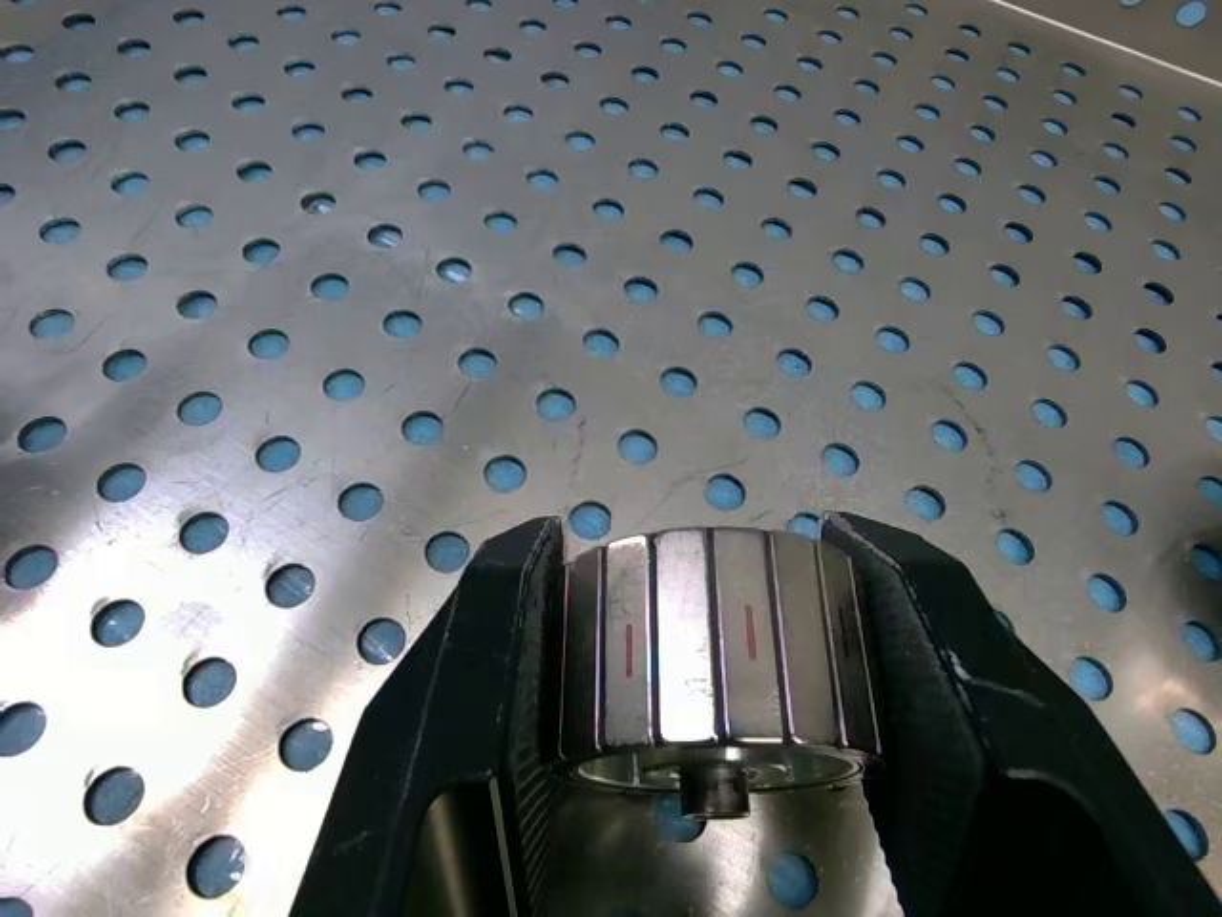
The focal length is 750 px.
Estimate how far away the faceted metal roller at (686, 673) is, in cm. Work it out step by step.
True size ≈ 3.2 cm
Opposite edges: (560, 676), (868, 670)
Size in pixels = √((868 − 560)² + (676 − 670)²) = 308 px
Depth = focal length × true size ÷ size in pixels = 750 × 3.2 ÷ 308 = 7.8 cm
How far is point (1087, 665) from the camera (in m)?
0.121
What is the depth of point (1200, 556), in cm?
13.2
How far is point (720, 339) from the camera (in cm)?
14.4
